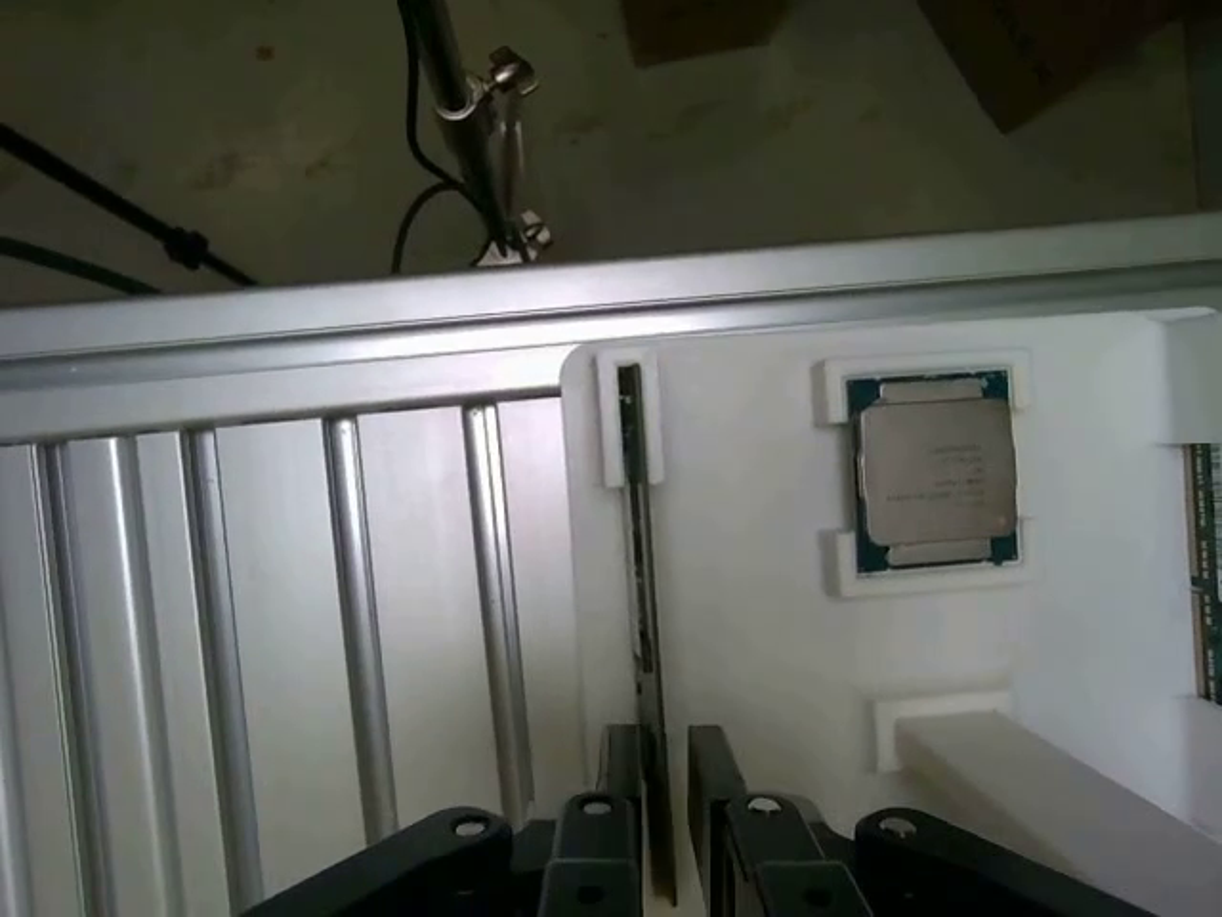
Q1. Am I right that the processor chip is wider than 30 mm? Answer yes or no.
A1. yes

Q2. Can you tell how far the processor chip is from the camera?
A2. 200 mm

